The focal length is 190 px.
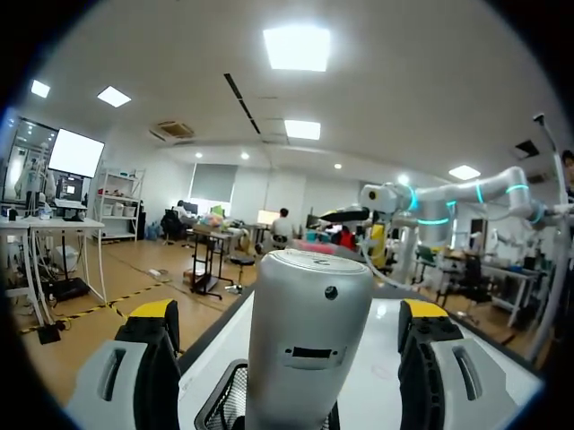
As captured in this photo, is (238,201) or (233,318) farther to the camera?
(238,201)

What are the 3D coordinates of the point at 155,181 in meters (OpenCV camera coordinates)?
(-3.702, -1.102, 4.136)

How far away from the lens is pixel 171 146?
395.0cm

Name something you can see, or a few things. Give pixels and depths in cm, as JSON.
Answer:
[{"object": "probe", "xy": [309, 340], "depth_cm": 5.3}]

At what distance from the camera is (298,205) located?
197.13 inches

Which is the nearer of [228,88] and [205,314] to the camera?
[205,314]

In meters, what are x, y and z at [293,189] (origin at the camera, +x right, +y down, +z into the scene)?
(0.061, -0.860, 5.016)

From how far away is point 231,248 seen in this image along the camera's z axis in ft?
11.723

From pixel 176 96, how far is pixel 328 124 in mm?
2497

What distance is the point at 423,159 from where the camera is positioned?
121.81 inches

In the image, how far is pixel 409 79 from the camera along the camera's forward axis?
1301mm

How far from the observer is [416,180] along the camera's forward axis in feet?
13.623

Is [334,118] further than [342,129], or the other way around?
[342,129]

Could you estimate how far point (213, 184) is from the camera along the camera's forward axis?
16.411 feet

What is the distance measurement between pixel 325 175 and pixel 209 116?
333.7 cm

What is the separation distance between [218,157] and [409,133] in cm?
451.1

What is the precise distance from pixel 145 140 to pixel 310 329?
18.081 feet

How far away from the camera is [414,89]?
1.415m
